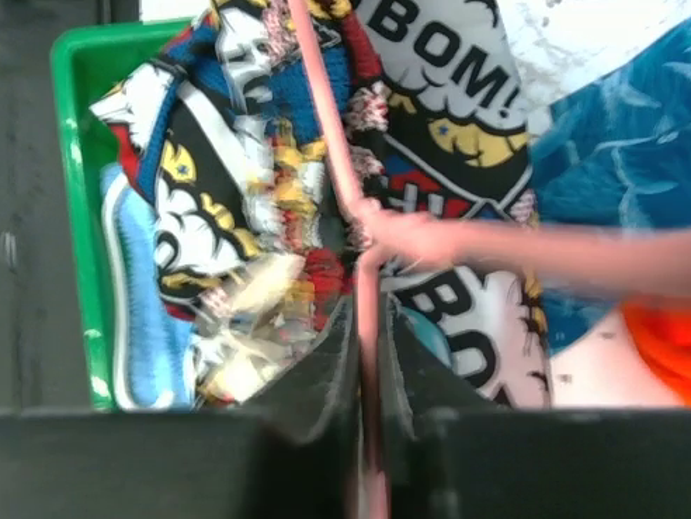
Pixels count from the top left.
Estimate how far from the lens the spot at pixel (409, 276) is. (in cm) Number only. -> 27.3
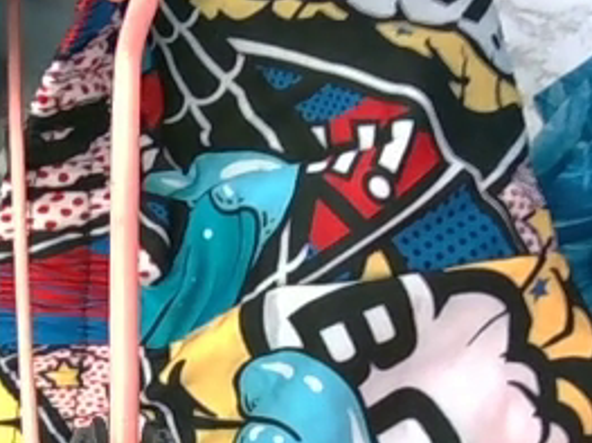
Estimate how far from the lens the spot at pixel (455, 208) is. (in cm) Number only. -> 27.3
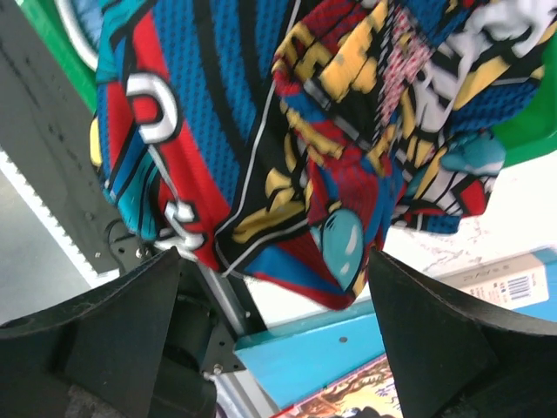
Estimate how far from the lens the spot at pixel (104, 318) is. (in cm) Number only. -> 8.4
